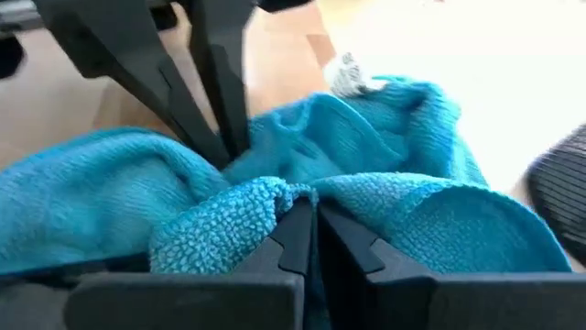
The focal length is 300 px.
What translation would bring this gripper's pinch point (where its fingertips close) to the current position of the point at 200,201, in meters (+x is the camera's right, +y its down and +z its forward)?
(-0.044, -0.005, 0.000)

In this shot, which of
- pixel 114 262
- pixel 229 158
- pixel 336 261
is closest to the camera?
pixel 336 261

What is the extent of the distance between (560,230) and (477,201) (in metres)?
0.073

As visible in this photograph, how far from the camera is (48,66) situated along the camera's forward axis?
143 millimetres

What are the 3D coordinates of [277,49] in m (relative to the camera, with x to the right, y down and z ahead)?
(-0.008, -0.071, 0.183)

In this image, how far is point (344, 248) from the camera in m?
0.069

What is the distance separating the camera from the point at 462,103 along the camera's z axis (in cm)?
18.3

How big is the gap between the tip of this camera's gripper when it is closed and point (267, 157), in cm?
3.4

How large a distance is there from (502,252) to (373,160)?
0.175 feet

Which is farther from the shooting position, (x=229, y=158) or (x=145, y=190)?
(x=229, y=158)

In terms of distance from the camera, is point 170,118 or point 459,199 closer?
point 459,199

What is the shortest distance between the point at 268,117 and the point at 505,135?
0.465ft

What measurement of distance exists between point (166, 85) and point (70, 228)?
6.0cm

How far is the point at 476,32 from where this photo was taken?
24.4cm

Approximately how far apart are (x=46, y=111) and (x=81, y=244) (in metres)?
0.068

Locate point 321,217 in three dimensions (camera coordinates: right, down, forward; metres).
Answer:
(0.009, 0.016, 0.090)

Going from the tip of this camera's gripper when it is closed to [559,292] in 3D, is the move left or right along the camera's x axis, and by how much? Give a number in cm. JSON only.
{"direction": "right", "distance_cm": 2.1}

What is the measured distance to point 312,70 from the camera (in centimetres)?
17.6

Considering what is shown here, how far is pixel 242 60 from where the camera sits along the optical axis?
126 mm

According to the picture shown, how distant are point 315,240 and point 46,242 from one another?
0.089 meters

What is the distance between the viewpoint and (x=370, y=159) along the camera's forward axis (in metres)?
0.124

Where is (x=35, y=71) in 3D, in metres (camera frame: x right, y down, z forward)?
(-0.122, -0.044, 0.140)

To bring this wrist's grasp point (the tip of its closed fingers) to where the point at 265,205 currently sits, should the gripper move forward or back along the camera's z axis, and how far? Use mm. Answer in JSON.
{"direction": "back", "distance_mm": 22}

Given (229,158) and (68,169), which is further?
(229,158)

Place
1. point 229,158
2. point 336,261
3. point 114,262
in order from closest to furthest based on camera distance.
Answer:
point 336,261 < point 114,262 < point 229,158

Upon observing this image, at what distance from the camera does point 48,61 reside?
14.5cm

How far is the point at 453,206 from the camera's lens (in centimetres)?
9.4
